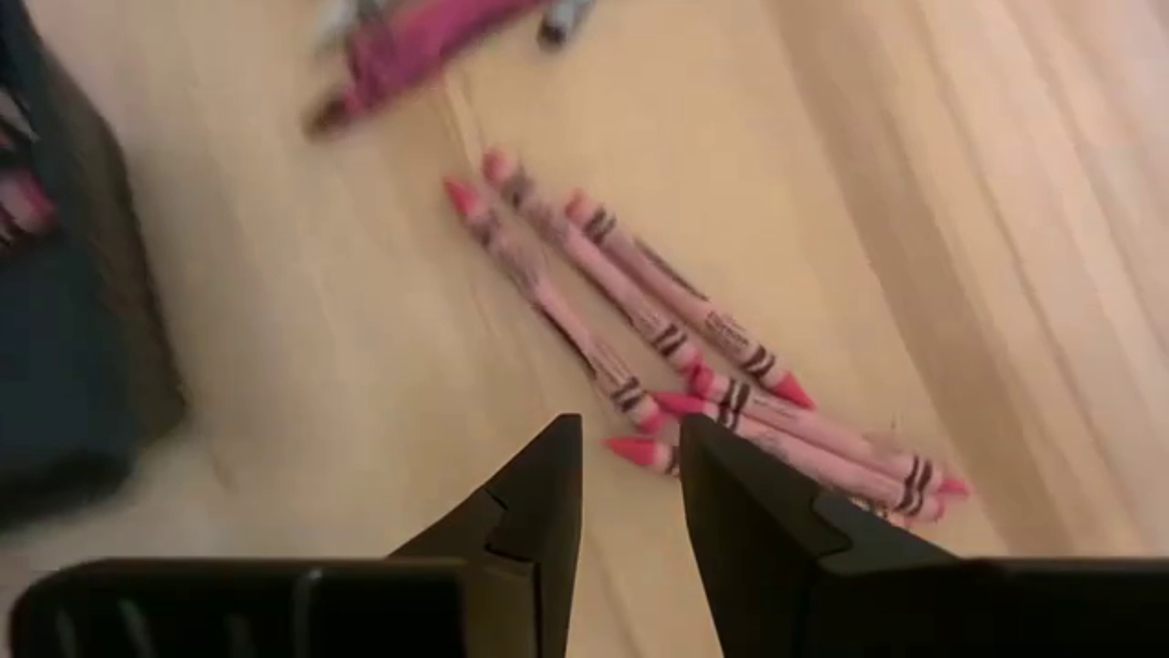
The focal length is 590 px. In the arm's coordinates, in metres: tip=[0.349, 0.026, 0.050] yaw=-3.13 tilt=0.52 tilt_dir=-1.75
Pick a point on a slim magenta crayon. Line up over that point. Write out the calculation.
Slim magenta crayon: pixel (618, 384)
Where the gripper would land: (595, 429)
Error right in the image ≈ 0.005 m
Error up in the image ≈ 0.013 m
Image right, in the arm's axes = (cos(yaw), sin(yaw)) = (cos(-3.13), sin(-3.13)) = (-1.000, -0.012)
Image up, in the arm's axes = (-sin(yaw), cos(yaw)) = (0.012, -1.000)
Move = error right * image right + error up * image up = 0.005 * (-1.000, -0.012) + 0.013 * (0.012, -1.000) = (-0.005, -0.013) m
New position = tip + move = (0.349, 0.026) + (-0.005, -0.013) = (0.344, 0.013) m
Distance to move = sqrt((-0.005)^2 + (-0.013)^2) = 0.014 m
Lined up before the move (within 0.02 m)? 0.014 < 0.02, so yes
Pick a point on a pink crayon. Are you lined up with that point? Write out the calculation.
Pink crayon: pixel (627, 249)
Where the gripper would land: (595, 429)
Error right in the image ≈ 0.008 m
Error up in the image ≈ 0.051 m
Image right, in the arm's axes = (cos(yaw), sin(yaw)) = (cos(-3.13), sin(-3.13)) = (-1.000, -0.012)
Image up, in the arm's axes = (-sin(yaw), cos(yaw)) = (0.012, -1.000)
Move = error right * image right + error up * image up = 0.008 * (-1.000, -0.012) + 0.051 * (0.012, -1.000) = (-0.007, -0.051) m
New position = tip + move = (0.349, 0.026) + (-0.007, -0.051) = (0.342, -0.025) m
Distance to move = sqrt((-0.007)^2 + (-0.051)^2) = 0.051 m
Lined up (within 0.02 m)? 0.051 >= 0.02, so no
